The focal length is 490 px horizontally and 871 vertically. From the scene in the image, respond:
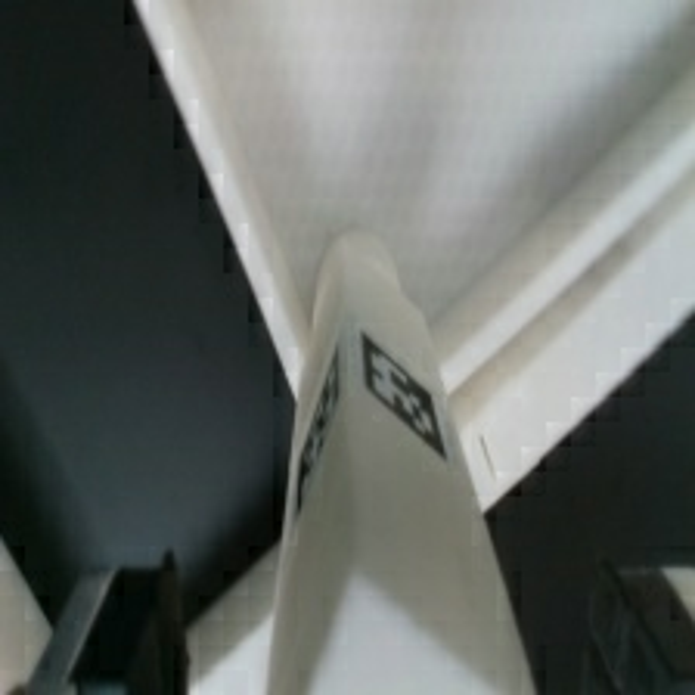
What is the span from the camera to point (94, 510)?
0.689 ft

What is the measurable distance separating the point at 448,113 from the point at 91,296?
0.143m

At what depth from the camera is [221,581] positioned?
21.7 cm

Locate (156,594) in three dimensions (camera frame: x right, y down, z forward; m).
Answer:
(-0.032, 0.023, 0.080)

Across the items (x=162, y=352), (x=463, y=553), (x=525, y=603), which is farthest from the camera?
(x=525, y=603)

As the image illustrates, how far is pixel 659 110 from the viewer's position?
181mm

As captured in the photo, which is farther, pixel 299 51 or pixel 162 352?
pixel 162 352

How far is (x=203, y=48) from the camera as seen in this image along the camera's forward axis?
0.571 feet

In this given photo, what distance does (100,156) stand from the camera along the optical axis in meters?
0.183

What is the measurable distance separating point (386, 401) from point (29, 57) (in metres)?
0.161

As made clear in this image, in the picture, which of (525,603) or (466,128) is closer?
(466,128)

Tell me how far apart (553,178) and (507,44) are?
34 millimetres

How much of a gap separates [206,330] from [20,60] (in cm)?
8.4

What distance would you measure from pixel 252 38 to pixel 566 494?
165 millimetres

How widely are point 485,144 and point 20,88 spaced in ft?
0.560

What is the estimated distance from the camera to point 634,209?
167 millimetres

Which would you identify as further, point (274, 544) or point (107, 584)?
point (274, 544)

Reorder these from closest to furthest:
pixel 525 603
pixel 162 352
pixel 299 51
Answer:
pixel 299 51 → pixel 162 352 → pixel 525 603

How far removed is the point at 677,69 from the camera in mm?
179

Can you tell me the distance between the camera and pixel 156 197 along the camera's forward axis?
0.186m

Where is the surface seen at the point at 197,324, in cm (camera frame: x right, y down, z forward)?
(-6.2, -0.4, 19.6)

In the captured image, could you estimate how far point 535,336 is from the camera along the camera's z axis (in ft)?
0.574

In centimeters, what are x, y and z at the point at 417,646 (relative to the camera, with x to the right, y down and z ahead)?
(0.8, 2.1, 6.0)
